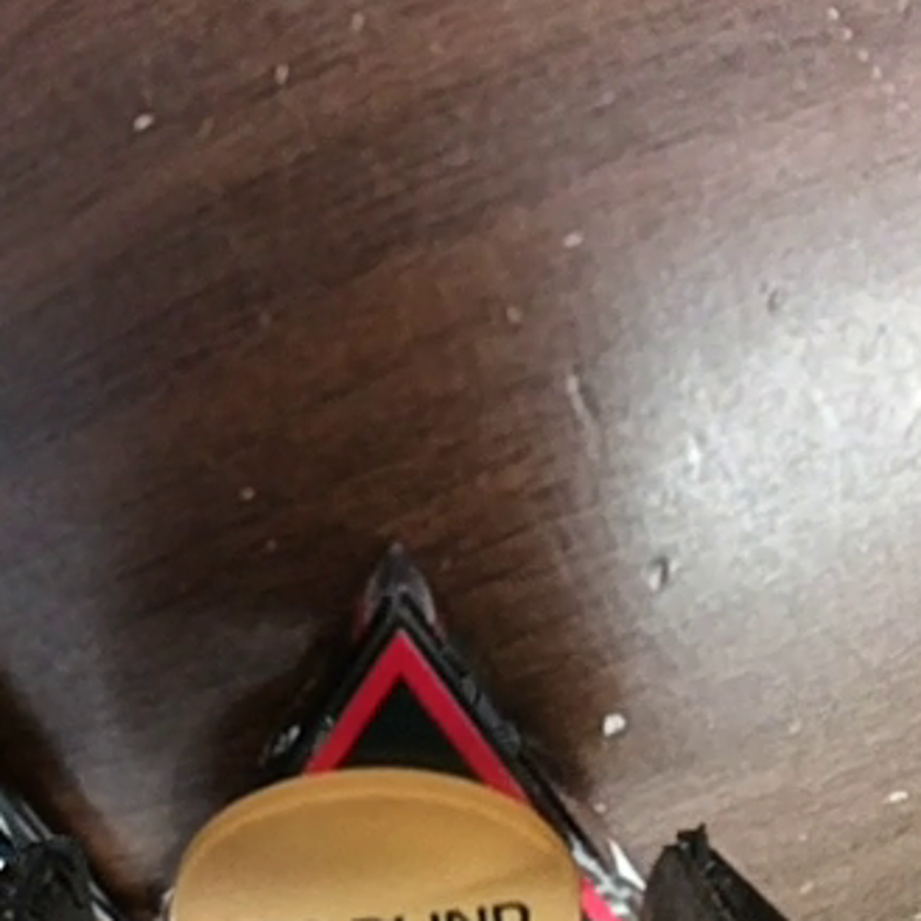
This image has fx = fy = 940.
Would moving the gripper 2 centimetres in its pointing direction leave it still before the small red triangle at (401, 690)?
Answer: no
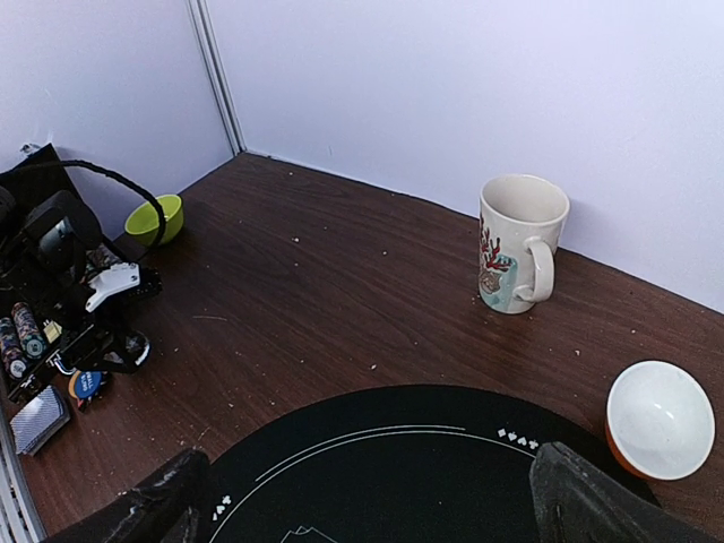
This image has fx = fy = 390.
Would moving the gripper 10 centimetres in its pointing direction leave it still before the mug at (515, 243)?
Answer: yes
